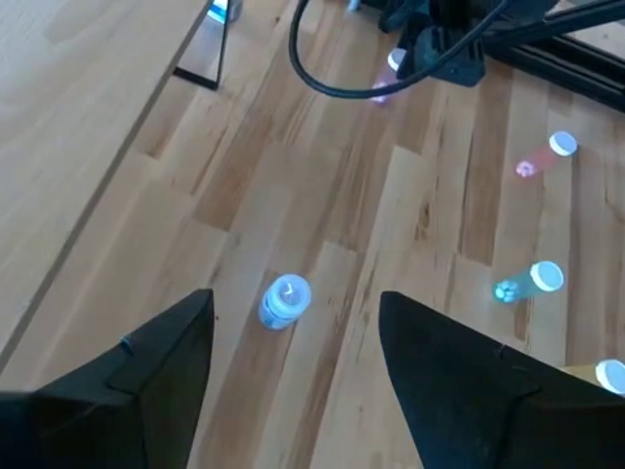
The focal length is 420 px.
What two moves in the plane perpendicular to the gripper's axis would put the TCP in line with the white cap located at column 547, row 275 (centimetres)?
right by 23.9 centimetres and down by 10.3 centimetres

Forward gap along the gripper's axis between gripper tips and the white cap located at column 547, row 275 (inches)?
9.5 inches

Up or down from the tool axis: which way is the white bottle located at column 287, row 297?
down

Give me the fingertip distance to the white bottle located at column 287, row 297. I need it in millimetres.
212 millimetres

